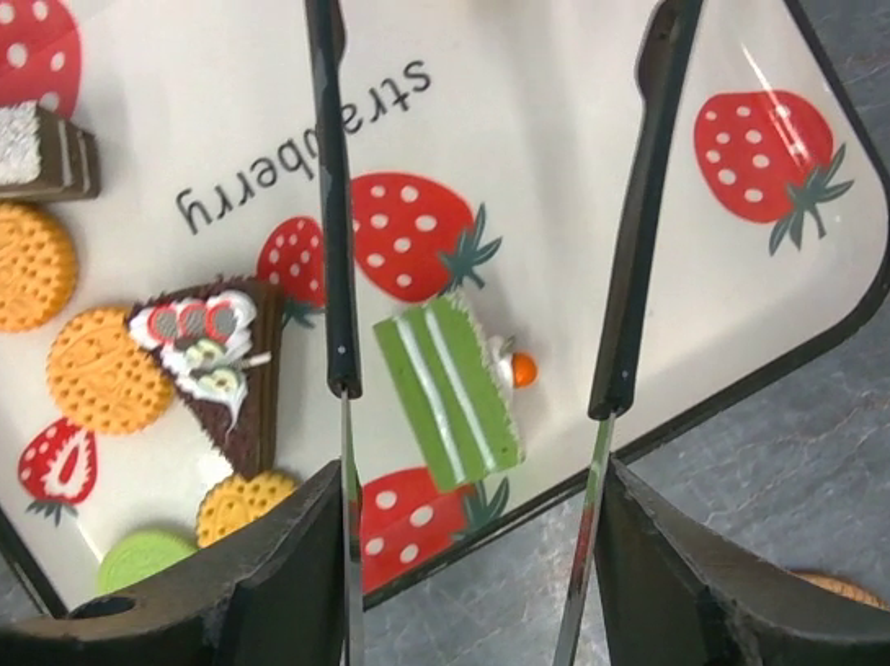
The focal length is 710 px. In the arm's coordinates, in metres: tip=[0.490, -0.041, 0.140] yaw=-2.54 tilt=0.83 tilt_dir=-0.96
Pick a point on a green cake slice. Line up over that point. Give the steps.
Green cake slice: at (449, 387)
Where the gripper would land: (481, 427)
Gap right in the image ~ -0.011 m
Gap up in the image ~ 0.014 m
Image right, in the arm's axes = (cos(yaw), sin(yaw)) = (cos(-2.54), sin(-2.54)) = (-0.824, -0.566)
Image up, in the arm's axes = (-sin(yaw), cos(yaw)) = (0.566, -0.824)
Move = gap right * image right + gap up * image up = -0.011 * (-0.824, -0.566) + 0.014 * (0.566, -0.824) = (0.017, -0.005) m
New position = tip + move = (0.490, -0.041) + (0.017, -0.005) = (0.507, -0.046) m
Distance to move = sqrt(0.017**2 + (-0.005)**2) = 0.018 m
Lined up already (within 0.02 m)? 0.018 < 0.02, so yes
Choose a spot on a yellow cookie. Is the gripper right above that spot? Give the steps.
Yellow cookie: at (8, 260)
Where the gripper would land: (481, 427)
Gap right in the image ~ -0.175 m
Gap up in the image ~ 0.062 m
Image right, in the arm's axes = (cos(yaw), sin(yaw)) = (cos(-2.54), sin(-2.54)) = (-0.824, -0.566)
Image up, in the arm's axes = (-sin(yaw), cos(yaw)) = (0.566, -0.824)
Move = gap right * image right + gap up * image up = -0.175 * (-0.824, -0.566) + 0.062 * (0.566, -0.824) = (0.179, 0.048) m
New position = tip + move = (0.490, -0.041) + (0.179, 0.048) = (0.669, 0.007) m
Distance to move = sqrt(0.179**2 + 0.048**2) = 0.185 m
Lined up (within 0.02 m)? 0.185 >= 0.02, so no
